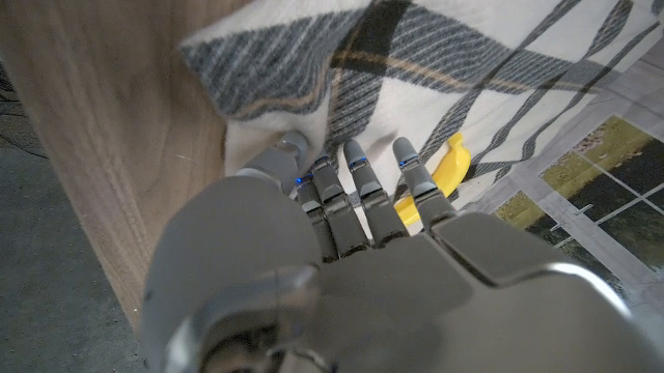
Looking through the camera, the cloth at x=498, y=72 is about 218 millimetres away.
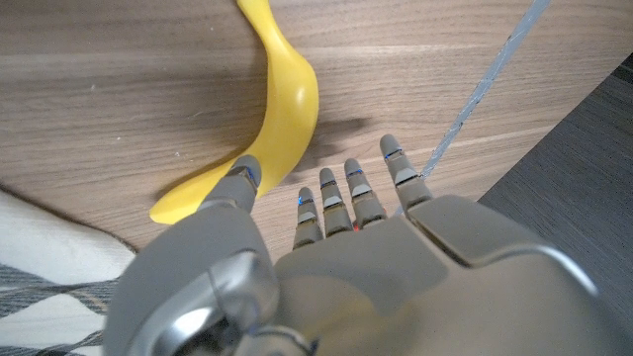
Looking through the camera, the surface at x=250, y=127 is about 165 millimetres away.
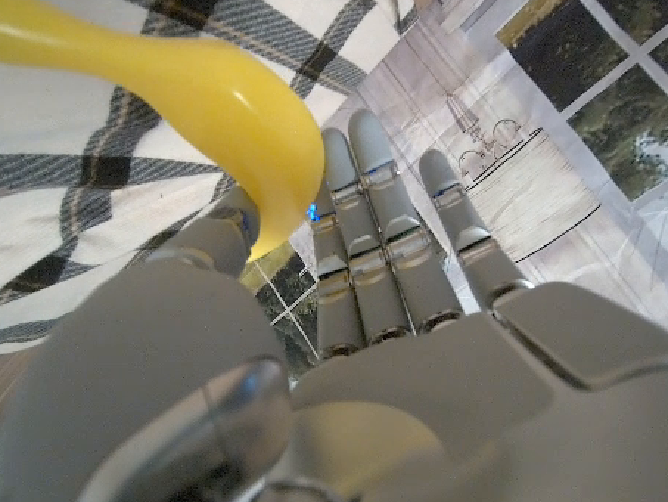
Looking through the camera, the surface at x=8, y=123 is about 219 millimetres away.
